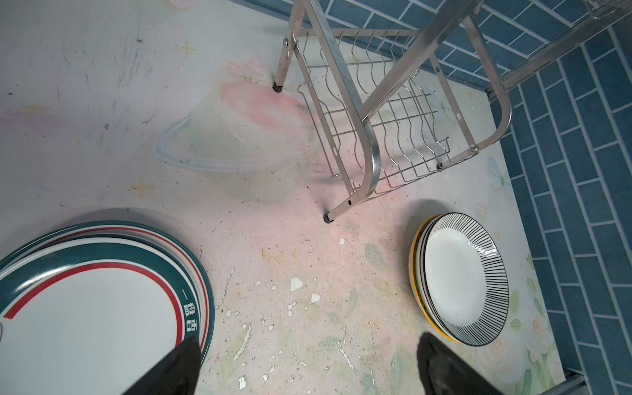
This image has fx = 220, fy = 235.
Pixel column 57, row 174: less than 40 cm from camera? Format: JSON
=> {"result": true}
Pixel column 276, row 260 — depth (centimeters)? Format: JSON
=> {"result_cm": 31.3}
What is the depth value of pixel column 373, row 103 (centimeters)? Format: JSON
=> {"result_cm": 21.1}
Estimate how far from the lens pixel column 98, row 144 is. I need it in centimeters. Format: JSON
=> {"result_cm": 26.5}
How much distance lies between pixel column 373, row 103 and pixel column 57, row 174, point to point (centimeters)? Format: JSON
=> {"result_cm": 34.7}
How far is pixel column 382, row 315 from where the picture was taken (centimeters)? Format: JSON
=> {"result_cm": 35.6}
